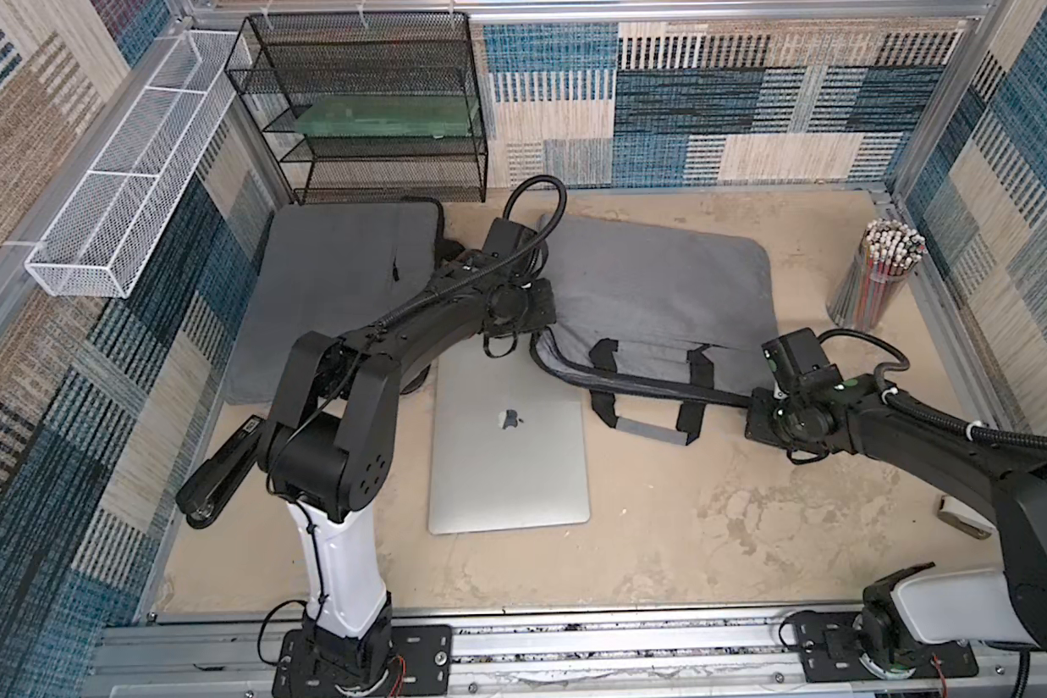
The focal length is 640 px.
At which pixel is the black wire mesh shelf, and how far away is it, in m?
(354, 109), 0.997 m
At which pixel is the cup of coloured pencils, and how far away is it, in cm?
(889, 252), 90.2 cm
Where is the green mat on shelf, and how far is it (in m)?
(325, 114), 1.007 m
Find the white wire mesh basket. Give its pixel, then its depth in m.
(96, 238), 0.719 m
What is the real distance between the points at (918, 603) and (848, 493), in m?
0.257
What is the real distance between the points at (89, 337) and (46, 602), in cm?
28.6
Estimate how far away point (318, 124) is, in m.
0.944
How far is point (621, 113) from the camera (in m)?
1.146
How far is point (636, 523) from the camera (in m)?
0.852
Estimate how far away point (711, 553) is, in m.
0.828
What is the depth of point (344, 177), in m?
1.216
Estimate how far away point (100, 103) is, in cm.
78.9
